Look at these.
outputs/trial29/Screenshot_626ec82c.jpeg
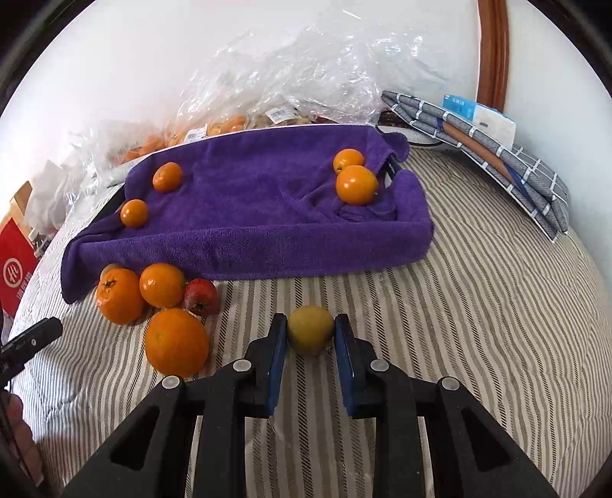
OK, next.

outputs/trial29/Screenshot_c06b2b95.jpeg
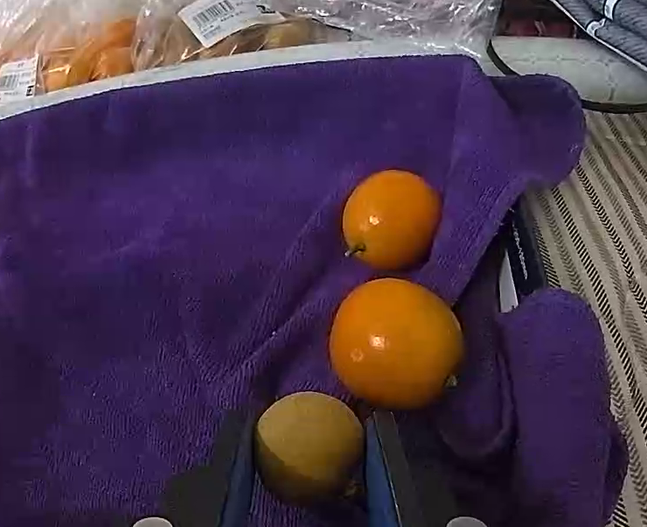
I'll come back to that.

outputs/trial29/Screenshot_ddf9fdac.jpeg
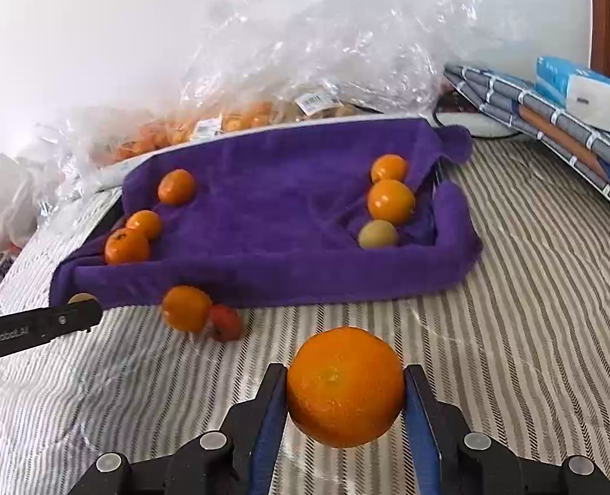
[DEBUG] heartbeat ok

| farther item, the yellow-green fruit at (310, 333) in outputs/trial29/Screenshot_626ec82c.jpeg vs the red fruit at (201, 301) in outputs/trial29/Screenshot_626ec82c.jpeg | The red fruit |
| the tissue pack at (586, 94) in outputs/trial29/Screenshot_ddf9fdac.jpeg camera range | 10.6 inches |
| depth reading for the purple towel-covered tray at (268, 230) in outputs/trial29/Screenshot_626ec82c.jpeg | 5.3 inches |
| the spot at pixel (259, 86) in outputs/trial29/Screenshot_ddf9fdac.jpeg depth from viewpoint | 18.5 inches |
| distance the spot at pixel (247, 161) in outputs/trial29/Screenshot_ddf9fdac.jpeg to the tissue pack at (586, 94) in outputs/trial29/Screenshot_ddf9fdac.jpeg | 15.2 inches |
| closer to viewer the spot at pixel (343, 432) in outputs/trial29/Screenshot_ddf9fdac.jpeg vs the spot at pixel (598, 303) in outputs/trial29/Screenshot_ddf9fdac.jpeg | The spot at pixel (343, 432) in outputs/trial29/Screenshot_ddf9fdac.jpeg |
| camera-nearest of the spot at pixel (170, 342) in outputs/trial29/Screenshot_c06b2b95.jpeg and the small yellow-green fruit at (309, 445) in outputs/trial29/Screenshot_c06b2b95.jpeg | The small yellow-green fruit at (309, 445) in outputs/trial29/Screenshot_c06b2b95.jpeg |
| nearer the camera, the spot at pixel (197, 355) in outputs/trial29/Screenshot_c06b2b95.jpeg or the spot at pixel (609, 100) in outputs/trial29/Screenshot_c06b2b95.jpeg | The spot at pixel (197, 355) in outputs/trial29/Screenshot_c06b2b95.jpeg |
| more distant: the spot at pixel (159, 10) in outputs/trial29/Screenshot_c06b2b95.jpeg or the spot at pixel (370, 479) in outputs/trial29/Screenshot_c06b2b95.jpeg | The spot at pixel (159, 10) in outputs/trial29/Screenshot_c06b2b95.jpeg |
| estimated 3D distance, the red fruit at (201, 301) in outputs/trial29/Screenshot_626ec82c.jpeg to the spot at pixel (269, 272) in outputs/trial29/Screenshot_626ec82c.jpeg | 1.9 inches |
